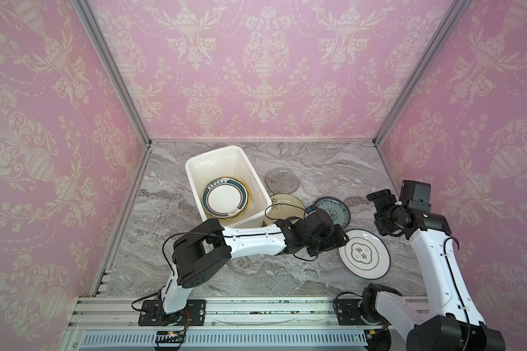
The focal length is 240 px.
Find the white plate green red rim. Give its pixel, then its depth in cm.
(224, 197), 98.3 cm
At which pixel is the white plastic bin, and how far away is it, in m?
(229, 190), 0.998 m
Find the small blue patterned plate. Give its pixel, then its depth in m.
(341, 213), 0.974 m
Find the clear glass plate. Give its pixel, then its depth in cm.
(279, 180), 108.2 cm
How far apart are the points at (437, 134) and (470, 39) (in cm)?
31.4
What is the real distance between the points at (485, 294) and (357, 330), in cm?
38.7
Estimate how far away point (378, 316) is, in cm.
69.0
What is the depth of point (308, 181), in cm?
107.9
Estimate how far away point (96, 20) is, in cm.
83.2
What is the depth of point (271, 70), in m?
0.98
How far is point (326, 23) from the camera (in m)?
0.84
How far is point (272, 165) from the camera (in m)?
1.15
